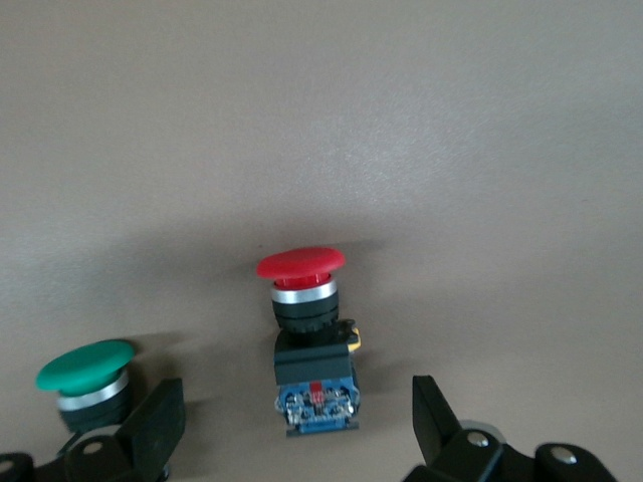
Is 'go left' good advice for getting the gripper to the green-capped button at column 87, row 369, judging by the camera view?
a) yes
b) no
a)

To bring the green-capped button at column 87, row 369 into the middle of the view after focusing on the red cap at column 302, row 268, should I tell the operator to pan left or right?
a) right
b) left
b)

